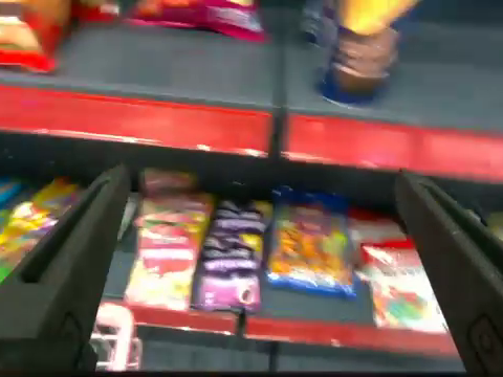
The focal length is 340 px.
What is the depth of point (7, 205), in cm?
83.1
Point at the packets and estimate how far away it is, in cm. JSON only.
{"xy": [228, 251], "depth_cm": 68.9}
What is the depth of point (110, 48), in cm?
38.0
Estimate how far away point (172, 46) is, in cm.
39.7
